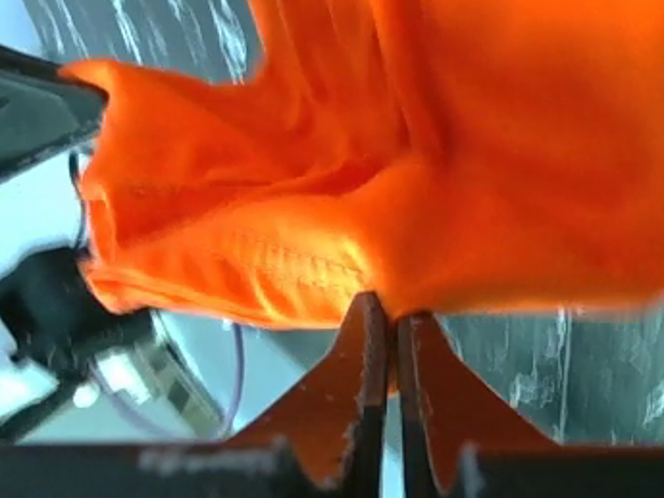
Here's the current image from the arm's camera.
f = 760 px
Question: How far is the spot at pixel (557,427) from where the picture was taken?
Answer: Approx. 0.317 m.

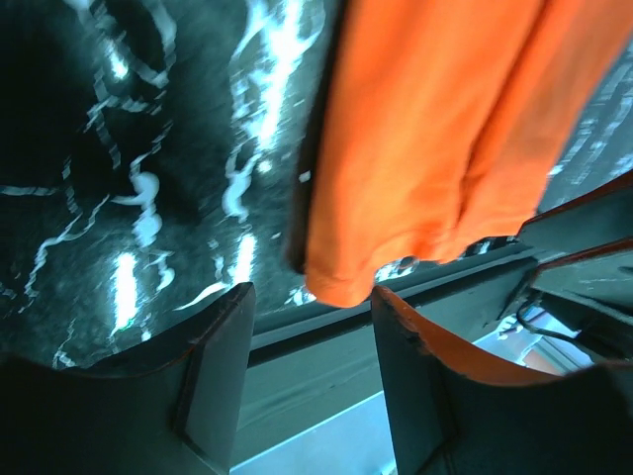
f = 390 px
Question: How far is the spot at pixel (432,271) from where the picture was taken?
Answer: Approx. 0.299 m.

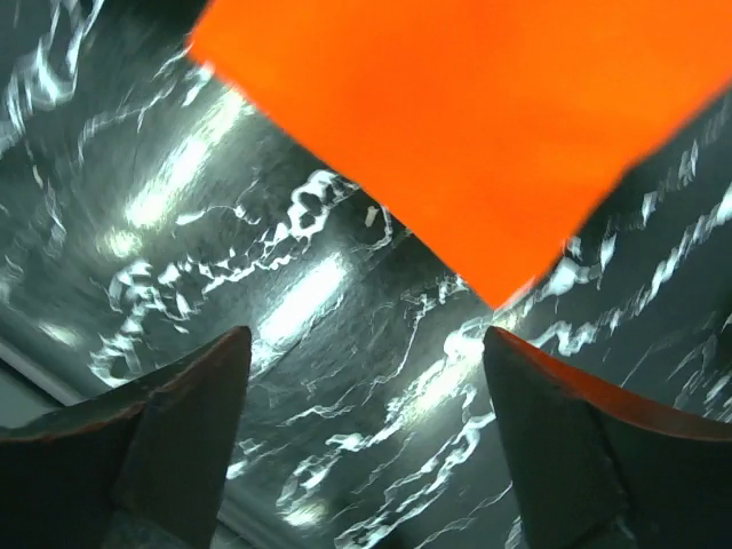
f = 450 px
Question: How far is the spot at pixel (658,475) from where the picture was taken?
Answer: Approx. 0.060 m.

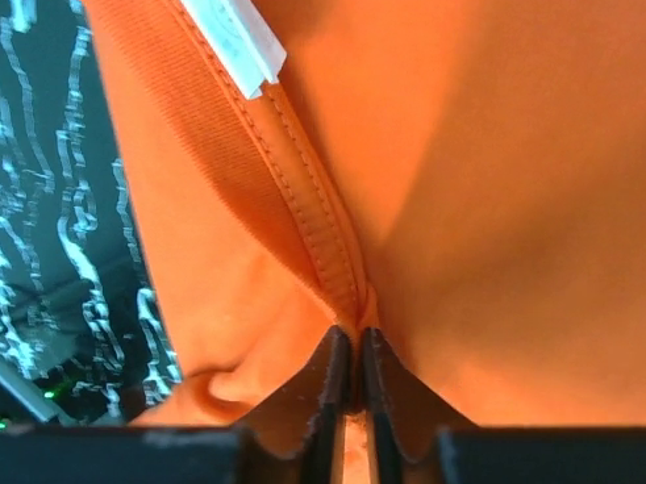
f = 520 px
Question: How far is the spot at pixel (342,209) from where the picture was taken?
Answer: Approx. 0.147 m.

